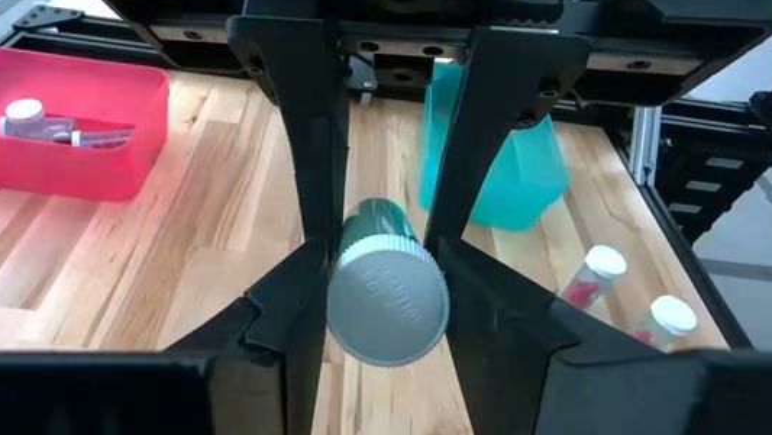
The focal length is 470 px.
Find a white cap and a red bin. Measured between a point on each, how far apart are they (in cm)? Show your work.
White cap: at (387, 290), depth ≈ 9.2 cm
Red bin: at (113, 94), depth ≈ 46.7 cm
Gap across the image ≈ 26.3 cm
Depth gap = 46.7 − 9.2 = 37.5 cm
Distance = √(gap across the image² + depth gap²) = √(26.3² + 37.5²) = 45.8 cm
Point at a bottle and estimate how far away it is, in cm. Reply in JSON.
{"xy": [669, 321], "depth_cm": 32.2}
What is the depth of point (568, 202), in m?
0.490
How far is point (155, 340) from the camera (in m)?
0.331
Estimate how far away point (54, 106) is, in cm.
47.9
